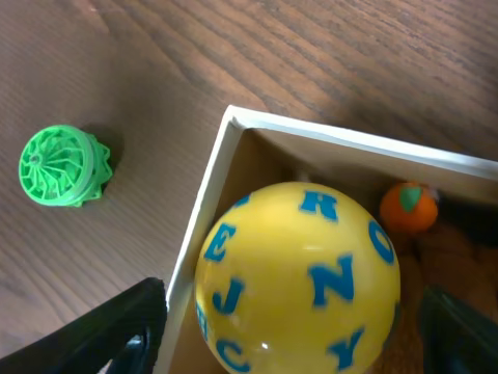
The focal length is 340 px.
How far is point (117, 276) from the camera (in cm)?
21.7
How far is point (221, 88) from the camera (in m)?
0.222
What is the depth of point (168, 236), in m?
0.215
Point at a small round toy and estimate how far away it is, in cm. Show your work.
Position in the image: (63, 166)
Opposite edges: (19, 165), (108, 165)
Size in pixels = 108 - 19 = 89 px
Actual size ≈ 5.3 cm
Distance = focal length · actual size / size in pixels = 340 · 5.3 / 89 = 20.2 cm
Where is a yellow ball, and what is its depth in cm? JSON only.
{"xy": [298, 281], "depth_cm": 8.4}
